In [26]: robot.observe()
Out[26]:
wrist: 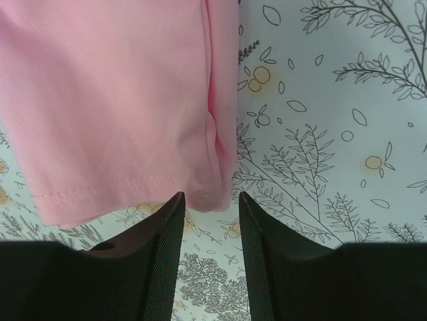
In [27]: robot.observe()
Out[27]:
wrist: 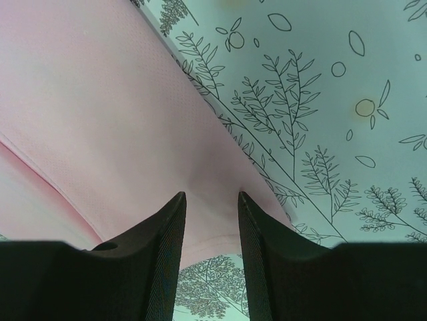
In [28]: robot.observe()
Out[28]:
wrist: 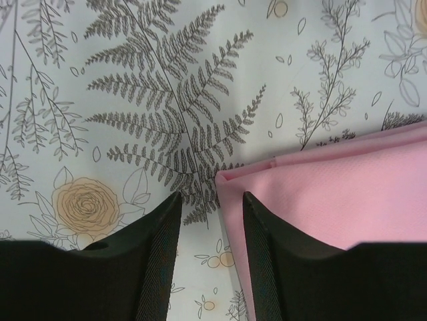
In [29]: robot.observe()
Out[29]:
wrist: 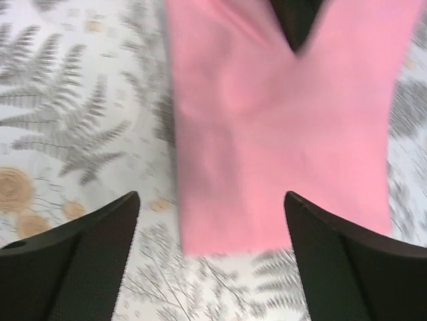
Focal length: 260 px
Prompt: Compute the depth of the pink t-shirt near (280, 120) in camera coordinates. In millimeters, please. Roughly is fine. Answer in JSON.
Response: {"value_mm": 246}

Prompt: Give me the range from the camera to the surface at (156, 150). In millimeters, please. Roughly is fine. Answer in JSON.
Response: {"value_mm": 237}

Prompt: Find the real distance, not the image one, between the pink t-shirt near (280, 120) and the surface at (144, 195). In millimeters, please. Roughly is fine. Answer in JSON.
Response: {"value_mm": 144}

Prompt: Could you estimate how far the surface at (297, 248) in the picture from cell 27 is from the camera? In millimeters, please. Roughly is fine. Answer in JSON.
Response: {"value_mm": 71}

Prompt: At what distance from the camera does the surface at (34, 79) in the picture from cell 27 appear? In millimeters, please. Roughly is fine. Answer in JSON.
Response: {"value_mm": 140}

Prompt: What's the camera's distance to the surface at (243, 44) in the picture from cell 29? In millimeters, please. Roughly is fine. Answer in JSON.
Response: {"value_mm": 232}

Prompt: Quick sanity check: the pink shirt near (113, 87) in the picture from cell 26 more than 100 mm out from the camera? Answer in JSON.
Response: {"value": true}

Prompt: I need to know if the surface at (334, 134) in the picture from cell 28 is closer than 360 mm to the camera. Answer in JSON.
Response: {"value": true}

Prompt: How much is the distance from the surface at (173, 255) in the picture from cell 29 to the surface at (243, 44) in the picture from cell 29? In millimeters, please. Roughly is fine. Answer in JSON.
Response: {"value_mm": 206}

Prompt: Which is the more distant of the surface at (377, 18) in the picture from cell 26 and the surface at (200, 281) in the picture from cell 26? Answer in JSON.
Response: {"value": "surface at (200, 281) in the picture from cell 26"}

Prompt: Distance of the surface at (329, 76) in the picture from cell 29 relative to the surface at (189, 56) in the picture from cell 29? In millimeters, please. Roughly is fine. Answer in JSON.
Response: {"value_mm": 131}

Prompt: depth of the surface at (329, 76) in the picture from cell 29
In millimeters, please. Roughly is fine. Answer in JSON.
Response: {"value_mm": 245}

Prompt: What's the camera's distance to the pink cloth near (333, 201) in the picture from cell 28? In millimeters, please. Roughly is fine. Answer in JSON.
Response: {"value_mm": 146}

